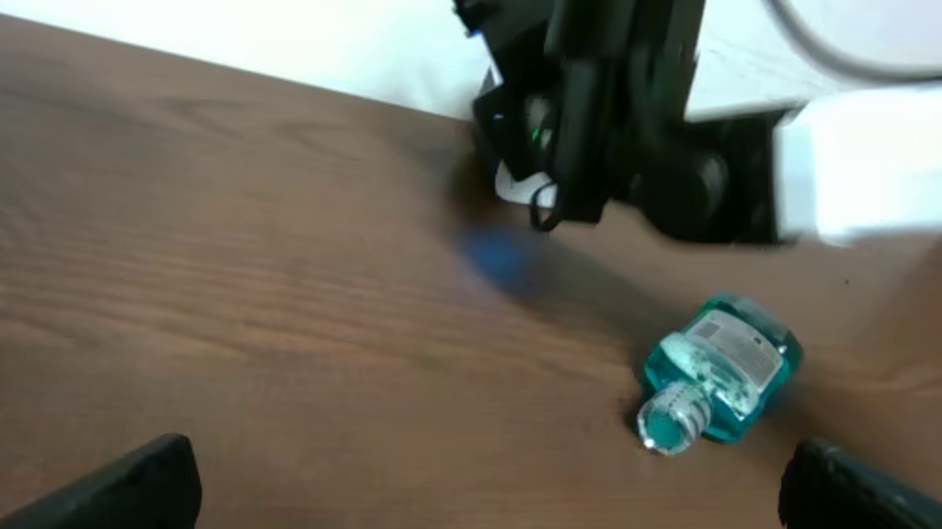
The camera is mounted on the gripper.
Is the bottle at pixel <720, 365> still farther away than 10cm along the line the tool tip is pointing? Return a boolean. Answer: true
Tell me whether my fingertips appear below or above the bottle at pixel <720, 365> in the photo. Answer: below
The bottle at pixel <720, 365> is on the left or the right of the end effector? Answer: right
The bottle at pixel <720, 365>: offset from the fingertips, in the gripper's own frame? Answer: right: 14.1cm; down: 14.6cm; forward: 22.8cm
